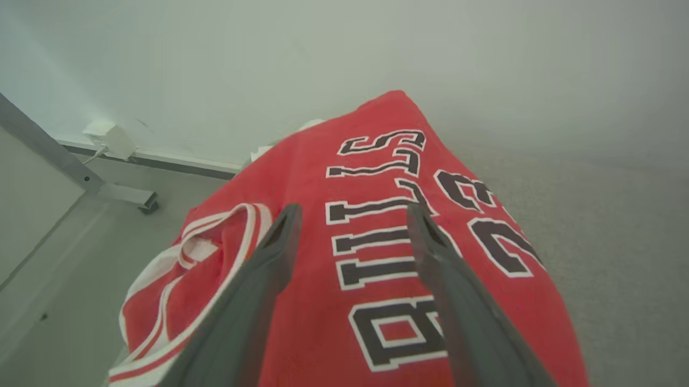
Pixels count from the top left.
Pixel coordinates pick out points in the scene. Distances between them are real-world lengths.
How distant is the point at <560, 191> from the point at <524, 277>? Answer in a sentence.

The 3D distance between the point at <524, 277> and the point at <560, 191> comes to 14.9 centimetres.

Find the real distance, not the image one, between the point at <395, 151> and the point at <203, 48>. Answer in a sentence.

Measured in 3D, the distance from the point at <395, 151> to the point at <203, 48> is 42.6 centimetres.

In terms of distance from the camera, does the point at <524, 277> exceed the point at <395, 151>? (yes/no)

No.

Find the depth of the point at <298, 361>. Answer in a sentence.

In this image, the depth of the point at <298, 361> is roughly 11.0 centimetres.

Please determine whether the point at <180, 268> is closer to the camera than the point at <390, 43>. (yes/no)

Yes.

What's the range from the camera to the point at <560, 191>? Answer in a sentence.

From the look of it, the point at <560, 191> is 22.5 centimetres from the camera.

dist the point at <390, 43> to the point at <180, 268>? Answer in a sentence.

The point at <390, 43> and the point at <180, 268> sit about 35.4 centimetres from each other.

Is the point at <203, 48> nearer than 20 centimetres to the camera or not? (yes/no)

No.

